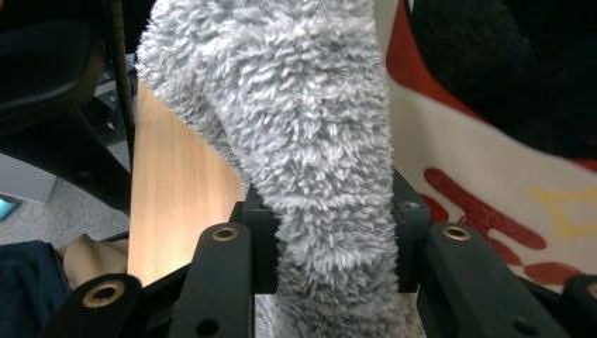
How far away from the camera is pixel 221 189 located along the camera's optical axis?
26.6 centimetres

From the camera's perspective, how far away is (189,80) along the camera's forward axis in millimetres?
80

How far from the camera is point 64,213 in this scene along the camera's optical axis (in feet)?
3.75

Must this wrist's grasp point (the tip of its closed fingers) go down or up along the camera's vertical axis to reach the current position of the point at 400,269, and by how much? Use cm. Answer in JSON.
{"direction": "down", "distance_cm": 1.9}

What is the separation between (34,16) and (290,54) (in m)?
0.29

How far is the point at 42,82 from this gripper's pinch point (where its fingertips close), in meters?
0.23

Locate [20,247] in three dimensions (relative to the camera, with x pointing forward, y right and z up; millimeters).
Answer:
(316, -288, -81)

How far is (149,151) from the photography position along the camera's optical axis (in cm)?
30.7

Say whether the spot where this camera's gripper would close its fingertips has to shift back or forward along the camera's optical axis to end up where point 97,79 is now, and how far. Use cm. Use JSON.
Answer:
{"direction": "forward", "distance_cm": 12.5}

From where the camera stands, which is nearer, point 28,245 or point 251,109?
point 251,109

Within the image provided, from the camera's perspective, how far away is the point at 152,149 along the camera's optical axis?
0.31m

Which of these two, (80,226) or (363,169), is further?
(80,226)

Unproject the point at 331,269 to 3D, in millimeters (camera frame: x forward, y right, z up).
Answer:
(73, 8, -24)

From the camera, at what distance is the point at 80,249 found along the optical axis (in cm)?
26.2

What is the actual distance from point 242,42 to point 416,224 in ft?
0.20

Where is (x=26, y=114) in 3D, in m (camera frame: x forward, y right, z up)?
(0.218, -0.195, 0.039)

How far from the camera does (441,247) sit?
2.65 inches

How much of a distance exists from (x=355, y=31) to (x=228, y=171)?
0.22 m

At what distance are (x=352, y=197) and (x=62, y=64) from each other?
0.26m

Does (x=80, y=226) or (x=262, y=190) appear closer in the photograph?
(x=262, y=190)

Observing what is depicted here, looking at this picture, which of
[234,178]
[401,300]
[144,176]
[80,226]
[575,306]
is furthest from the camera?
[80,226]

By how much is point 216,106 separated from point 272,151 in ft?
0.07

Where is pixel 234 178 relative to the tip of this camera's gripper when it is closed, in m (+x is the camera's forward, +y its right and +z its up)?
(0.155, -0.064, -0.002)

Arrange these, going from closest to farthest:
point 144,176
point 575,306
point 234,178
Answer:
point 575,306, point 234,178, point 144,176

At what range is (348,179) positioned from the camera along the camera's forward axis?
72 mm

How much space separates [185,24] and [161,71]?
0.051 feet

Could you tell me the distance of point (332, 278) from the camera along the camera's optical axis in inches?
2.90
